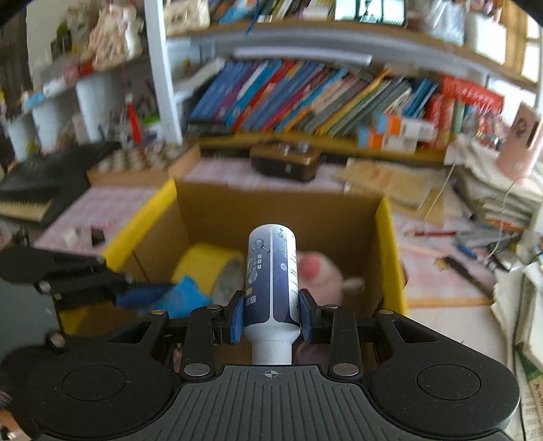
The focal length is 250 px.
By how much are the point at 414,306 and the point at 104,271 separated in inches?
12.25

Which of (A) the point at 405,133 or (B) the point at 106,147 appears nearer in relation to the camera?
(A) the point at 405,133

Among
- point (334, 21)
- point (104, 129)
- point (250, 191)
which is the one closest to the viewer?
point (250, 191)

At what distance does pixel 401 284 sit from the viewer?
149mm

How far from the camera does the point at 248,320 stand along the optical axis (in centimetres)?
11.8

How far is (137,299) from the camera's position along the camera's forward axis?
5.70 inches

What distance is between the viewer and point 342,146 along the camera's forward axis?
0.538 meters

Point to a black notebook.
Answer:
[41, 183]

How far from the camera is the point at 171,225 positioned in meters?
0.280

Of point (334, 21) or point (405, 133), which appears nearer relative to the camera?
point (334, 21)

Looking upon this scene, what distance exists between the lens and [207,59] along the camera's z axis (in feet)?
2.155

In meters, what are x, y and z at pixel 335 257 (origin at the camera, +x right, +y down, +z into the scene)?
(0.071, 0.026, 0.285)

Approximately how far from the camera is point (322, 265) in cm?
21.2

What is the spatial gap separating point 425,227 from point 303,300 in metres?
0.349

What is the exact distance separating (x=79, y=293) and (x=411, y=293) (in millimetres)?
331

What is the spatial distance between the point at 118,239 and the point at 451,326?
367mm

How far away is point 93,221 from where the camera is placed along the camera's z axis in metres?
0.421

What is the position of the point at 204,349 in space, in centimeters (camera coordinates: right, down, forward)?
(-1.9, 3.2, 6.4)
